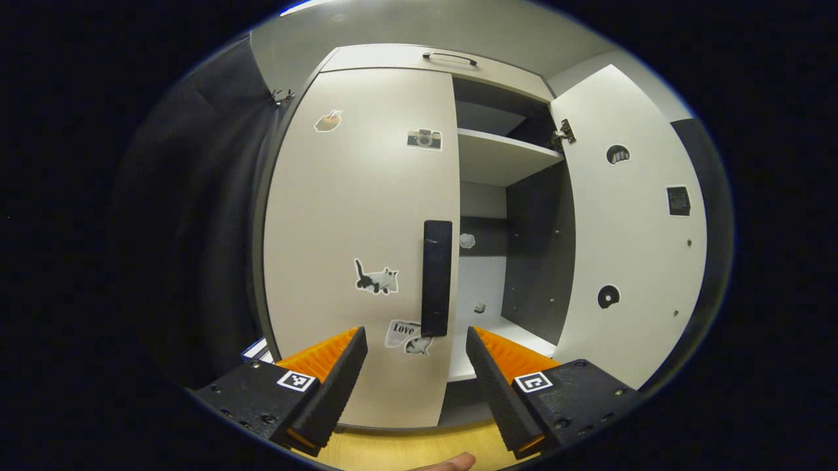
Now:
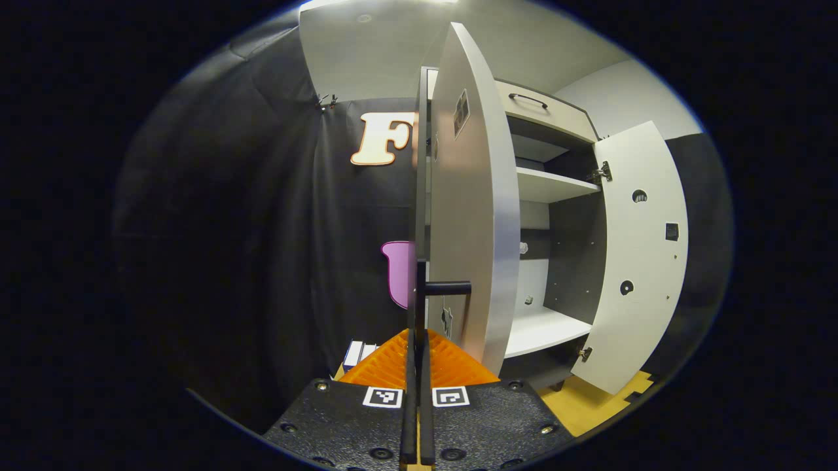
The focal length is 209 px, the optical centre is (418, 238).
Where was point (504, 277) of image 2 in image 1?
moved
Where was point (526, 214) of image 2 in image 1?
[476, 200]
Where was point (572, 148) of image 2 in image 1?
[528, 115]
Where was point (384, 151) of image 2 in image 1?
hidden
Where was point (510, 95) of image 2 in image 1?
[428, 54]
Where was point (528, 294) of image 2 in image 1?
[478, 300]
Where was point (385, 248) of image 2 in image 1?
hidden
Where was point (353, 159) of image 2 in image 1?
hidden
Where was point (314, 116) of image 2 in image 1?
[265, 111]
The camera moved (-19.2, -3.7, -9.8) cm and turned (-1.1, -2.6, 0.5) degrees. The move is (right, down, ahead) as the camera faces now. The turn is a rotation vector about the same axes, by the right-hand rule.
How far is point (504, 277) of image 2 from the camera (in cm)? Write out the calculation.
Same point in image 1: it moved, so can't triangulate
Depth ≈ 9.3 cm
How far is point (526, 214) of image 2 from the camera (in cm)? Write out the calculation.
Same point in image 1: (476, 200)
Lens distortion: too large to triangulate
Depth ≈ 63.8 cm
